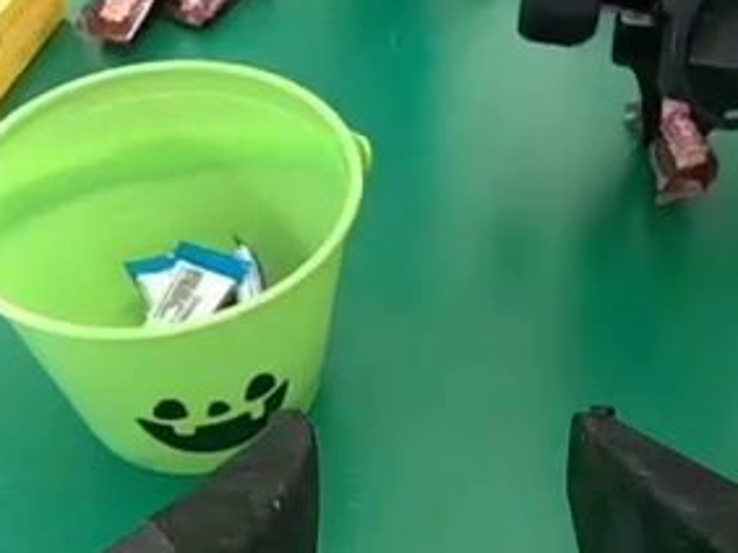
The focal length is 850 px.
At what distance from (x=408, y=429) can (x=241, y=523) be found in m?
0.301

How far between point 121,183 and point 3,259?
7.1 centimetres

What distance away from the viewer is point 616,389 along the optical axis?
38.5 cm

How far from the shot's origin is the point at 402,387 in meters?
0.385

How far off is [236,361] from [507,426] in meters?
0.139

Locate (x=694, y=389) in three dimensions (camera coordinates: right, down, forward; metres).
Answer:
(0.150, 0.052, 0.386)

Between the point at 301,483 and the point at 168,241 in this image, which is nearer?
the point at 301,483

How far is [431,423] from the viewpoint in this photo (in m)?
0.372

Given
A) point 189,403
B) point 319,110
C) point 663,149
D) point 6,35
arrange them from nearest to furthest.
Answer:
point 189,403 < point 319,110 < point 663,149 < point 6,35

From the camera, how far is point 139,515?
341mm

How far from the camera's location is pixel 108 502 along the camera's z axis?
1.131ft

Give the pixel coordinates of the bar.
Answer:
(679, 155)

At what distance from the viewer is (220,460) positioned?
34.4 centimetres

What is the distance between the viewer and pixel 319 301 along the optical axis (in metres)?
0.304

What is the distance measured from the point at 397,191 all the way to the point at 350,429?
0.508 ft

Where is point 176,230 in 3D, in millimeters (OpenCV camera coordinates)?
(-91, -21, 399)

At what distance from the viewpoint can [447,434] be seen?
368 millimetres

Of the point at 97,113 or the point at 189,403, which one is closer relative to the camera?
the point at 189,403
